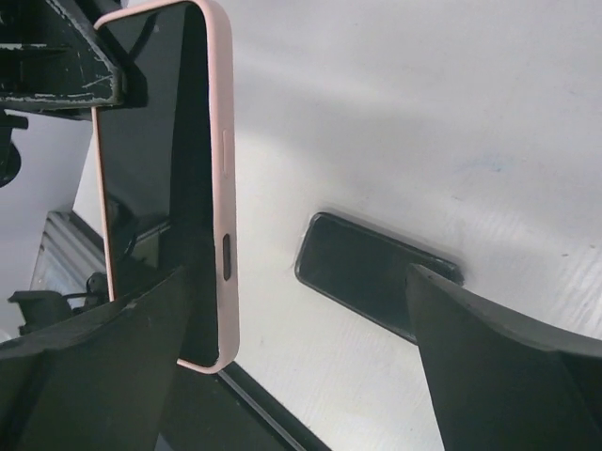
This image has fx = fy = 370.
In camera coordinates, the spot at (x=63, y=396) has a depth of 0.069 metres.
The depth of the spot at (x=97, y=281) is 0.580 metres.
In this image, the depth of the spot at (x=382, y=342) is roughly 0.333 metres.
